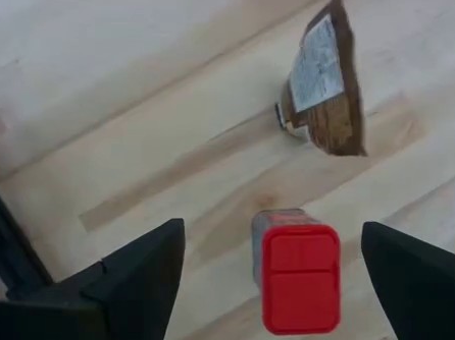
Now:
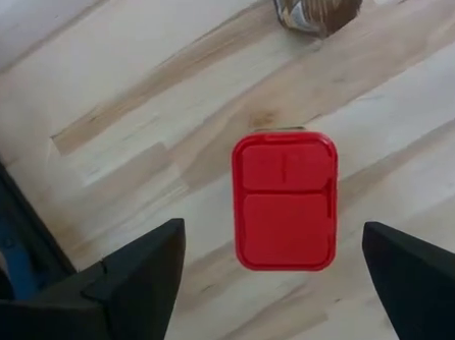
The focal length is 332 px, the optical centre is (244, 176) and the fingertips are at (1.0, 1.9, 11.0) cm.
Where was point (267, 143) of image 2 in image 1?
[289, 234]
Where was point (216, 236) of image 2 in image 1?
[225, 302]
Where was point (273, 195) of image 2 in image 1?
[294, 275]
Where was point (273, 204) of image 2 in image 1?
[295, 281]
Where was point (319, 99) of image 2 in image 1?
[311, 186]
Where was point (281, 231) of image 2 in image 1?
[300, 303]
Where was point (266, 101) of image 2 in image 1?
[269, 188]
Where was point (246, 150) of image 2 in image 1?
[273, 240]
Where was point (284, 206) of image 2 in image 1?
[302, 283]
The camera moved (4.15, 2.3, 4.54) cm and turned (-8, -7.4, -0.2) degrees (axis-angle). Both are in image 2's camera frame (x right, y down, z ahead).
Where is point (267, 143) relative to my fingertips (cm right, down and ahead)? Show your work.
Match in image 1: (289, 234)
Lens distortion: small
With the camera's turn undone = (289, 234) rotated by (8, 7.4, 0.2) degrees = (333, 188)
Parallax in x = 333 - 267 = 66 px
Pixels from centre = 333 - 244 = 89 px
Depth = (focal length * move right - pixels from centre * move ahead) / parallax = (332 * 4.15 - 89 * 4.54) / 66 = (1377.8 - 404.06) / 66 = 973.74 / 66 = 14.8 cm
Right of the camera = (x - centre x) * depth / focal length = (267 - 244) * 14.8 / 332 = 1.0 cm
Down from the camera = (y - centre y) * depth / focal length = (143 - 176) * 14.8 / 332 = -1.5 cm
Offset = (right, down, depth) - fingertips = (1.0, -1.5, 14.8) - (1.0, 1.9, 11.0) = (0.0, -3.4, 3.8) cm
Between the fingers? no
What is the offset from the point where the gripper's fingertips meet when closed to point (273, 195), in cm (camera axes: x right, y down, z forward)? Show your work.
Match in image 1: (294, 275)
Lens distortion: small
With the camera's turn undone = (294, 275) rotated by (8, 7.4, 0.2) degrees = (336, 228)
Parallax in x = 336 - 273 = 63 px
Pixels from centre = 336 - 244 = 92 px
Depth = (focal length * move right - pixels from centre * move ahead) / parallax = (332 * 4.15 - 92 * 4.54) / 63 = (1377.8 - 417.68) / 63 = 960.12 / 63 = 15.2 cm
Right of the camera = (x - centre x) * depth / focal length = (273 - 244) * 15.2 / 332 = 1.3 cm
Down from the camera = (y - centre y) * depth / focal length = (195 - 176) * 15.2 / 332 = 0.9 cm
Offset = (right, down, depth) - fingertips = (1.3, 0.9, 15.2) - (1.0, 1.9, 11.0) = (0.3, -1.0, 4.2) cm
Between the fingers? no
